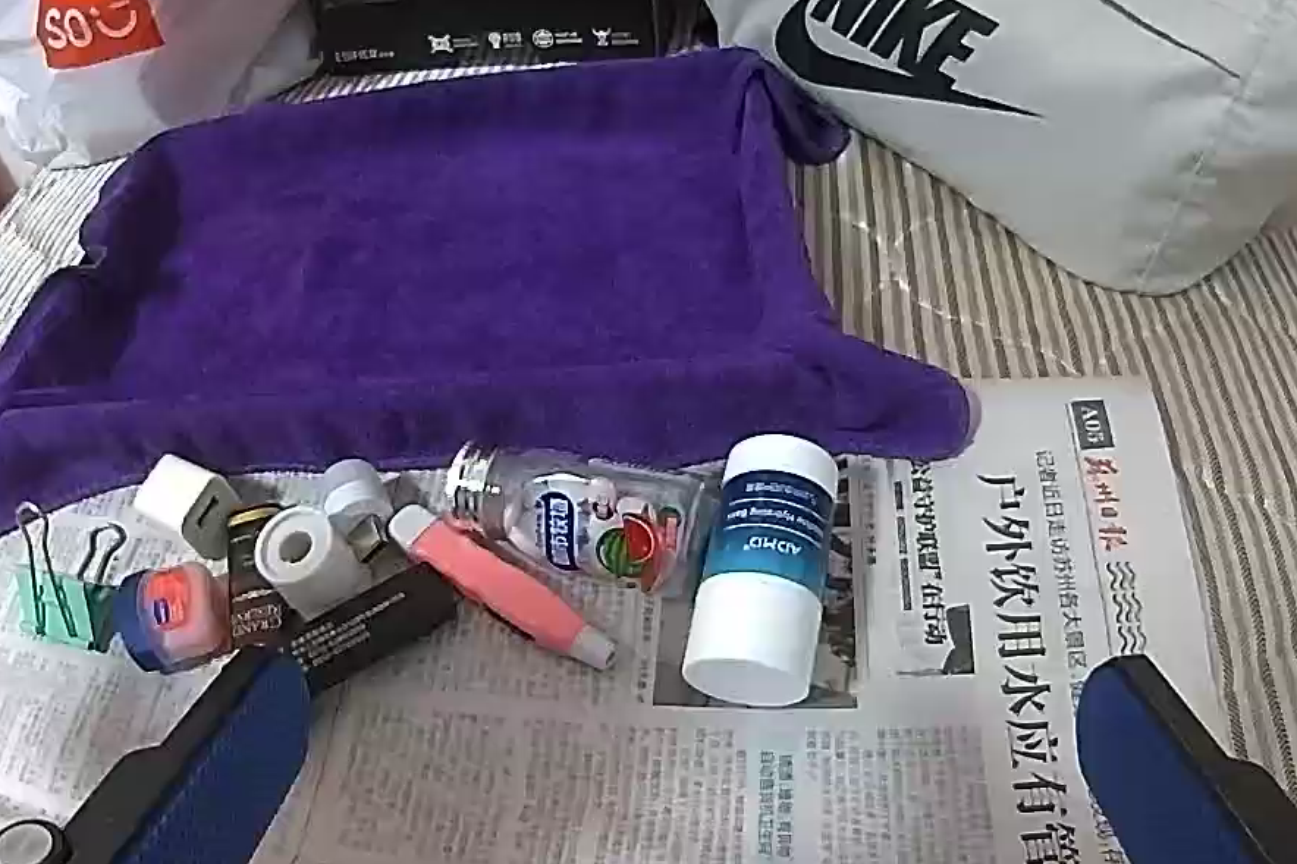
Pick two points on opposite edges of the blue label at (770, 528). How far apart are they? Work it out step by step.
Actual size ~ 3.2 cm
Edges: (718, 520), (828, 538)
Apparent size = sqrt((828 - 718)**2 + (538 - 520)**2) = 111 px
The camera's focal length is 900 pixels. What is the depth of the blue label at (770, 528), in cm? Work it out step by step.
Depth = focal length * actual size / apparent size = 900 * 3.2 / 111 = 25.9 cm
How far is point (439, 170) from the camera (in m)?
0.42
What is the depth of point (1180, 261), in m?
0.34
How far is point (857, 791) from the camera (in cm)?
23.0
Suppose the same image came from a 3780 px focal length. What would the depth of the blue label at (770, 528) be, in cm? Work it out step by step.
Depth = focal length * actual size / apparent size = 3780 * 3.2 / 111 = 109.0 cm
